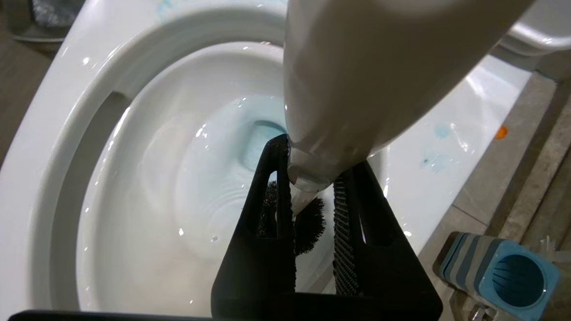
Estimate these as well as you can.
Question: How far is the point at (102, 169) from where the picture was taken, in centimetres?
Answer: 34.1

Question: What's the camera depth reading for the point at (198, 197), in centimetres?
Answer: 42.8

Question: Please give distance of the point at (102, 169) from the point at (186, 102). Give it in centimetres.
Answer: 12.6

